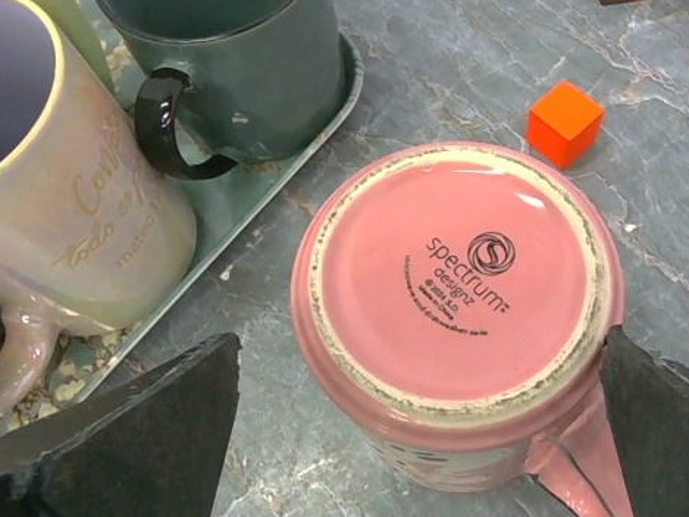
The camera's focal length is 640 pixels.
The scene depth at the salmon mug at pixel (x=457, y=285) is 15.6 cm.
The lateral offset of the salmon mug at pixel (x=457, y=285) from the gripper fingertips is 0.9 cm to the right.
With the gripper as reference, the tray at pixel (x=232, y=197) sits to the left.
